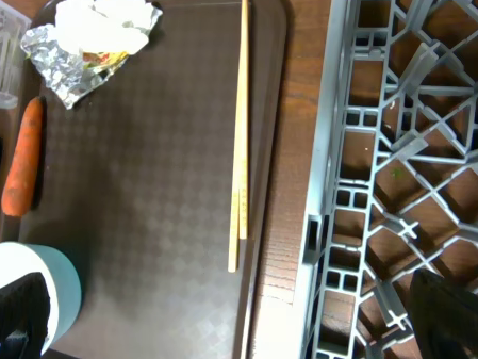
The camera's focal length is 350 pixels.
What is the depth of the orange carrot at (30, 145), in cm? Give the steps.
Actual size ≈ 13.0 cm
Edge pixels: (13, 215), (41, 101)
Size in pixels = √((41 - 13)² + (215 - 101)²) = 117 px
Distance = focal length · actual size / size in pixels = 350 · 13.0 / 117 = 38.9 cm
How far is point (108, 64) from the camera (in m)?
0.362
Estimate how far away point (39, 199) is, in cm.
39.4
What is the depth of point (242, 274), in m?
0.318
